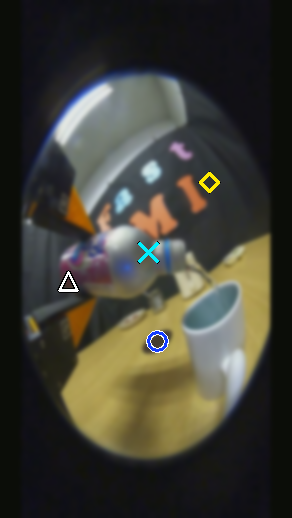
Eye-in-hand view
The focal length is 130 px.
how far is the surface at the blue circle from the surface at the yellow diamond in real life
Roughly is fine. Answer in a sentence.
I'd say 99 centimetres.
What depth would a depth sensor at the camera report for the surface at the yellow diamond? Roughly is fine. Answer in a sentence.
The camera is 69 centimetres from the surface at the yellow diamond.
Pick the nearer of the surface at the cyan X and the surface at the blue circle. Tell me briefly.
Should be the surface at the cyan X.
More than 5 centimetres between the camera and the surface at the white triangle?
yes
